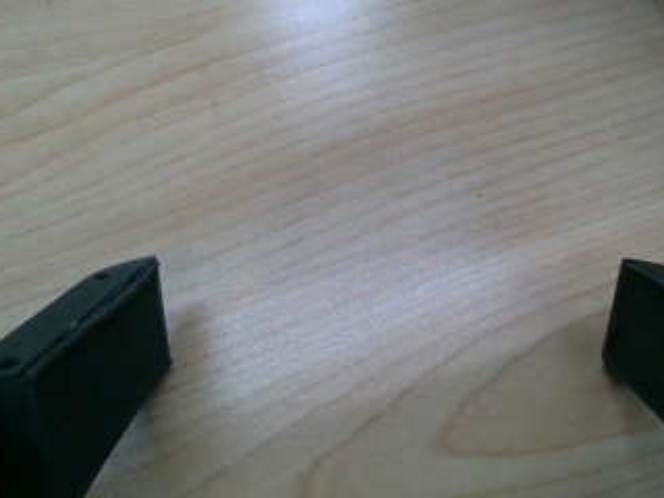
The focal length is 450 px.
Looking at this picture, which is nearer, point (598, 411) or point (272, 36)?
point (598, 411)

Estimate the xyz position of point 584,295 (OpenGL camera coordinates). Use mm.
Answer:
(58, -11, -101)

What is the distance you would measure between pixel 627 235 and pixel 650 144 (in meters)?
0.031

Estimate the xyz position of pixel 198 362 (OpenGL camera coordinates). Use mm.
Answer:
(-28, -24, -97)

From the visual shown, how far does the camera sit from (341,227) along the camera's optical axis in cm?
11.0

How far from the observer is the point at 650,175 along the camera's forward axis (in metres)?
0.114

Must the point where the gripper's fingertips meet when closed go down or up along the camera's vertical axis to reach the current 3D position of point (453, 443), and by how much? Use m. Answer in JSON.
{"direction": "down", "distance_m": 0.031}

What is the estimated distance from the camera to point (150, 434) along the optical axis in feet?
0.296

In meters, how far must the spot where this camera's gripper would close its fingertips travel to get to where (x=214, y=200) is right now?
0.047

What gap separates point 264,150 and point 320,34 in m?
0.047

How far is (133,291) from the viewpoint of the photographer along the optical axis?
0.076 metres

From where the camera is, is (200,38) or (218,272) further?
(200,38)

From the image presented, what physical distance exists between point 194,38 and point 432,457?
134 mm

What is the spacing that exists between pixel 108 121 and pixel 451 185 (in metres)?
0.095

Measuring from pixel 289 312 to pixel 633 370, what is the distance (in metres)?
0.067

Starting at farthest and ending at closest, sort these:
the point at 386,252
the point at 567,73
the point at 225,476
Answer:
the point at 567,73
the point at 386,252
the point at 225,476

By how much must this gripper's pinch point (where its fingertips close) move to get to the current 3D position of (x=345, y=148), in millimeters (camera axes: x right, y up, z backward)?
(-9, 34, -7)

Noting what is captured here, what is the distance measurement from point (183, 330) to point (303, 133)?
60 millimetres

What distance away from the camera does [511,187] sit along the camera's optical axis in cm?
11.4

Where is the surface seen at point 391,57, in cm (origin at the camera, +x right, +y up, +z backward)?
(1.8, 5.8, -13.5)

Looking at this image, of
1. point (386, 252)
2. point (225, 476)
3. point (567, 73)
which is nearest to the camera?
point (225, 476)

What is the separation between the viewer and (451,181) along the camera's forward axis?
11.5 cm

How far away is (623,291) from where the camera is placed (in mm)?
76

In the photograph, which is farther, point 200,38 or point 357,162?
point 200,38

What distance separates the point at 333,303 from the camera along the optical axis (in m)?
0.101

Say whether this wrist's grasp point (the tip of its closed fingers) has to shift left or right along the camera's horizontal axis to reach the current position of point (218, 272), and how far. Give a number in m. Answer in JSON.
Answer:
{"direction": "left", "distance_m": 0.039}

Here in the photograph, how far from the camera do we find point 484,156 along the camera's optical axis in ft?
0.387
